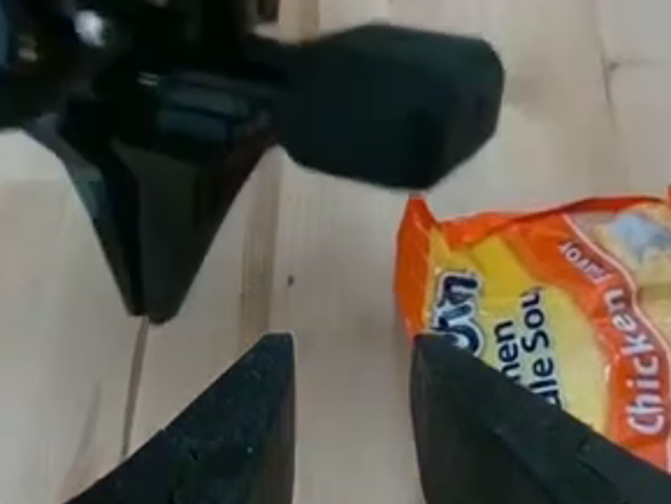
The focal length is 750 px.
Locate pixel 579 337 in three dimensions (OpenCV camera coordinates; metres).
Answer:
(0.066, 0.023, 0.211)

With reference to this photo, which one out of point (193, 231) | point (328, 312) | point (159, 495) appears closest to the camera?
point (159, 495)

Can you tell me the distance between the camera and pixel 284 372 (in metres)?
0.091

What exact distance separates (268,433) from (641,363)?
0.159 meters

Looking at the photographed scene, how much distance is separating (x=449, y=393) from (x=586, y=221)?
6.71 inches

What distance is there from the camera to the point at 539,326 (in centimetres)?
21.5

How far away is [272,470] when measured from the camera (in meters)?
0.077

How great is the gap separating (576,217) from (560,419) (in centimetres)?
17.7

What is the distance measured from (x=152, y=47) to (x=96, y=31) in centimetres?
4.0

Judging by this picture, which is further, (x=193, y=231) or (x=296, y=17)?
(x=296, y=17)

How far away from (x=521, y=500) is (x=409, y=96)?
0.103 meters

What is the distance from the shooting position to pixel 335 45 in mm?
167

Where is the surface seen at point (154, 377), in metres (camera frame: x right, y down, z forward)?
(-0.062, 0.043, 0.255)

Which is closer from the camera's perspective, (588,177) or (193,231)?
(193,231)

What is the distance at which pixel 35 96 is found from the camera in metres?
0.136

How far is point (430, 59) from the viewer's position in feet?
0.523

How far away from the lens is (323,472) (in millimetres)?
235

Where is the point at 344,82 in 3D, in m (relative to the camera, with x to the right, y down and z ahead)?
(0.002, -0.037, 0.163)

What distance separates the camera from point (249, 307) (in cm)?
26.7

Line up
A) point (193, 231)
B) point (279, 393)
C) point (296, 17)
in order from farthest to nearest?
1. point (296, 17)
2. point (193, 231)
3. point (279, 393)

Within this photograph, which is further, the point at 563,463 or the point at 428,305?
the point at 428,305

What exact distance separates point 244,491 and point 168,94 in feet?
0.473

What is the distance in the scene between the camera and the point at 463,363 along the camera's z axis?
0.314 ft
